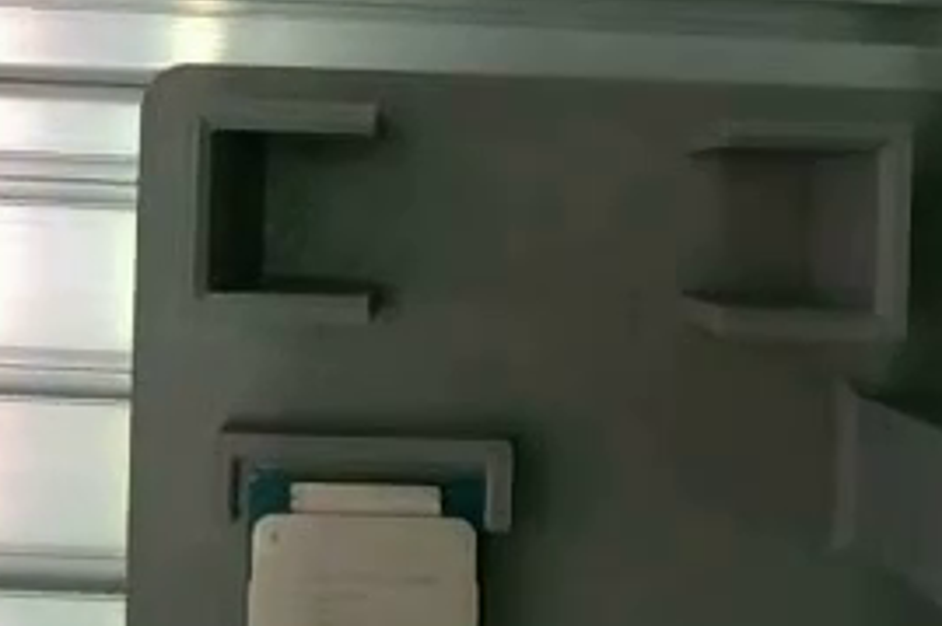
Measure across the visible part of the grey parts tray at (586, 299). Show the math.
Real size ≈ 13.9 cm
Opposite edges: (134, 450), (830, 476)
Size in pixels = √((830 − 134)² + (476 − 450)²) = 696 px
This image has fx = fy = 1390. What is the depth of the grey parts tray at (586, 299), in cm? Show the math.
Distance from the camera = focal length × real size / size in pixels = 1390 × 13.9 / 696 = 27.8 cm
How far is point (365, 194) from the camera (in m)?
0.28
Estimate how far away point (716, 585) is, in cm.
27.8
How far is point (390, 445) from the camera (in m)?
0.26
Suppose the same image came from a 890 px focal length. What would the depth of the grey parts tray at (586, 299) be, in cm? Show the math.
Distance from the camera = focal length × real size / size in pixels = 890 × 13.9 / 696 = 17.8 cm
